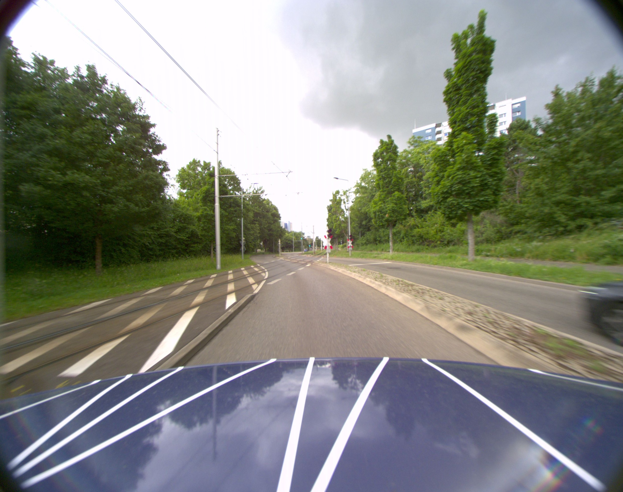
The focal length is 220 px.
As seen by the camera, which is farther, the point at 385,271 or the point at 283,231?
the point at 283,231

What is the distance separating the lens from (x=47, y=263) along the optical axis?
13.7 meters

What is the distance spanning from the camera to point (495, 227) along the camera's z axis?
17.5 meters

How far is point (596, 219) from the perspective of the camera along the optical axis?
39.7 ft

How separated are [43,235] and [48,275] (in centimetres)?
347

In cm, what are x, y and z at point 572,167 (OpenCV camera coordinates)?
(1382, -432, 1165)

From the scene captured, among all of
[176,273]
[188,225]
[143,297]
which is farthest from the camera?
[188,225]

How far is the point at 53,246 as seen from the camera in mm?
13795

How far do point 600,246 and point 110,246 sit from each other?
92.7ft

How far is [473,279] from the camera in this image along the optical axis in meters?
9.14

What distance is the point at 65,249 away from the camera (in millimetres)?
13682

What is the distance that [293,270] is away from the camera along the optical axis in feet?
53.8

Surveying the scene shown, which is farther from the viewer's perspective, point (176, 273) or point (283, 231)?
point (283, 231)

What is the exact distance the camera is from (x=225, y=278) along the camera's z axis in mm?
12731

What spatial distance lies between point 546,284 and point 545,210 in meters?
8.84

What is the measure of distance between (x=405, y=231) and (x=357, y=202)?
47.4ft

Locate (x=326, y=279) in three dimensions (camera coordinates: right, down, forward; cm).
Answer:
(67, 151, 1057)

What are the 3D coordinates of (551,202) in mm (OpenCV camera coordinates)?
(14526, -2812, 13336)

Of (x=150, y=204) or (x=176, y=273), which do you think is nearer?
(x=150, y=204)

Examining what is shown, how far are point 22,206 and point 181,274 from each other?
7511 mm

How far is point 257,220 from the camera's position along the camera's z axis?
5310 cm

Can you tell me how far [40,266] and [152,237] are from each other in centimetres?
719

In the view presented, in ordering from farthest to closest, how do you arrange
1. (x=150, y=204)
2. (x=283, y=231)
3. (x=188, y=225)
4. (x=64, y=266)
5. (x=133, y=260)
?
1. (x=283, y=231)
2. (x=188, y=225)
3. (x=133, y=260)
4. (x=64, y=266)
5. (x=150, y=204)
